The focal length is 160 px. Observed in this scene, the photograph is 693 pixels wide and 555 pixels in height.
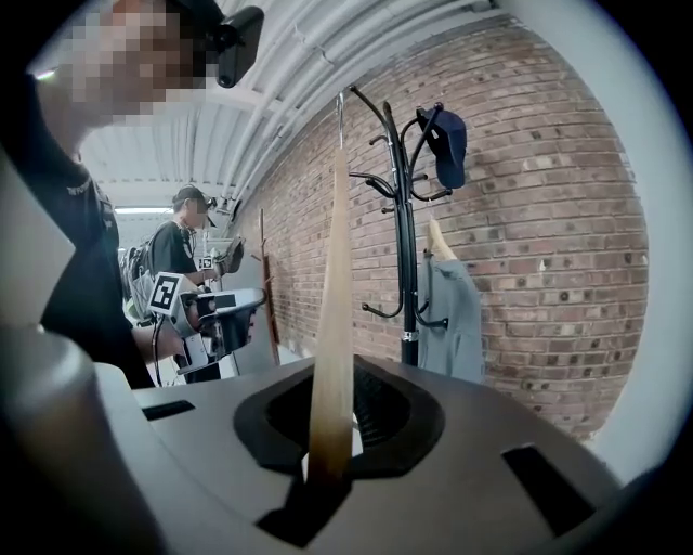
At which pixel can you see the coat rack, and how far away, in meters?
(405,229), 0.409 meters

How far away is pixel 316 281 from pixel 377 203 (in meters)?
0.684

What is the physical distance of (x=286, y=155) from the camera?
1399 mm

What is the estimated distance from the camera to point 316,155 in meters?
1.074

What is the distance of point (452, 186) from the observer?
16.22 inches

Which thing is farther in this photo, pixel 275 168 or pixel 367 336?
pixel 275 168

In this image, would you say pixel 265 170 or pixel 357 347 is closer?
pixel 357 347

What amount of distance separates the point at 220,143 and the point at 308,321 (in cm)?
237.8

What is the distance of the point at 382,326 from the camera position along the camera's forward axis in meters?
0.831

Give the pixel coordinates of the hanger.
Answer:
(330,304)

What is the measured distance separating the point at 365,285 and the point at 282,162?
159.1 centimetres

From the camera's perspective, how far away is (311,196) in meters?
1.147

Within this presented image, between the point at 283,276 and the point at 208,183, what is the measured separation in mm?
2459

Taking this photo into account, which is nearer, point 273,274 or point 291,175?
point 291,175

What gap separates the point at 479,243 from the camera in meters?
0.498

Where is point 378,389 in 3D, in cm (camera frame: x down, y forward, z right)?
(5.8, 7.3, 1.7)

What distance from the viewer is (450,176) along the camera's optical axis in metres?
0.397

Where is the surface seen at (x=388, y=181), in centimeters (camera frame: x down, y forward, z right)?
(-46.3, 72.2, 20.8)

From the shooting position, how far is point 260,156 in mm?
1438
